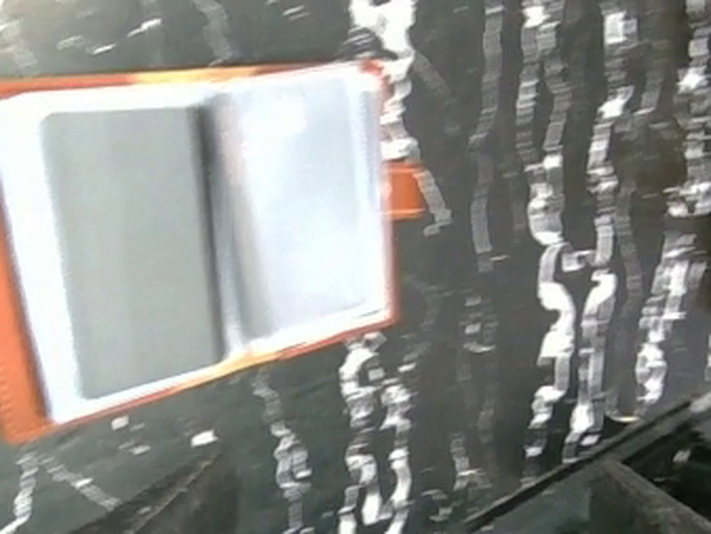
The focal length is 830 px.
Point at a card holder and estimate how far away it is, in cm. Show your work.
Pixel: (174, 231)
Endpoints: (156, 76), (222, 375)
Apparent span = √((222 - 156)² + (375 - 76)²) = 306 px
Physical span ≈ 10.0 cm
Depth = focal length · physical span / apparent span = 830 · 10.0 / 306 = 27.1 cm
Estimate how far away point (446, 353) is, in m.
0.387
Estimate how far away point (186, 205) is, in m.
0.262
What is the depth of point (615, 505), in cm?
12.1
